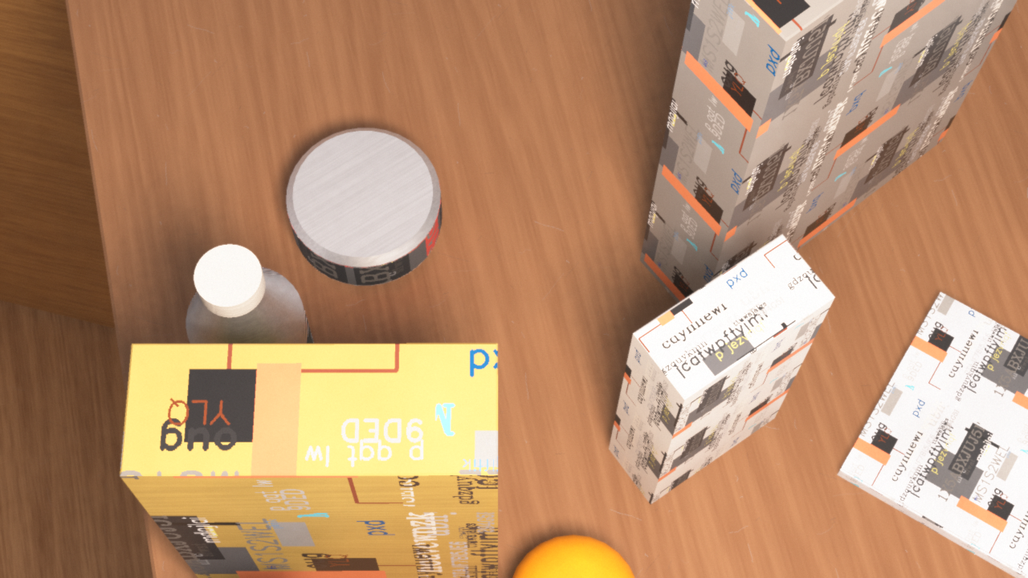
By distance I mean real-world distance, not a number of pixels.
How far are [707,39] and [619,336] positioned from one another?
25.9 centimetres

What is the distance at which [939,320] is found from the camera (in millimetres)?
907

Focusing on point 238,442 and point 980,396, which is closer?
point 238,442

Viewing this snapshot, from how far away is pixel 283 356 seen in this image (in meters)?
0.695

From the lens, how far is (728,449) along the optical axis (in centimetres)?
88.4

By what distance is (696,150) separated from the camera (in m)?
0.769

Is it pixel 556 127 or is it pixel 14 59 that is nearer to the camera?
pixel 556 127

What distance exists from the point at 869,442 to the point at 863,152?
0.155 metres

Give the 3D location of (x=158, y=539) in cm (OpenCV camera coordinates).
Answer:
(-18.7, 13.2, 86.7)

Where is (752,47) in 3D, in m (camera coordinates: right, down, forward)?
(0.095, -0.097, 0.661)

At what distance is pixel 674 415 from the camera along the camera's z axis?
0.742 m

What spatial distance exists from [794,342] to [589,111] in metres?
0.257

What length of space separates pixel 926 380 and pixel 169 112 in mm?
456

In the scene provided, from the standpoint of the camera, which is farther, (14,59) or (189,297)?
(14,59)

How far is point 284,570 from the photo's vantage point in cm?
83.6

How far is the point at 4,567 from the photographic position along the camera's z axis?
181.4 cm

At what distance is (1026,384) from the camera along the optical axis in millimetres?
894
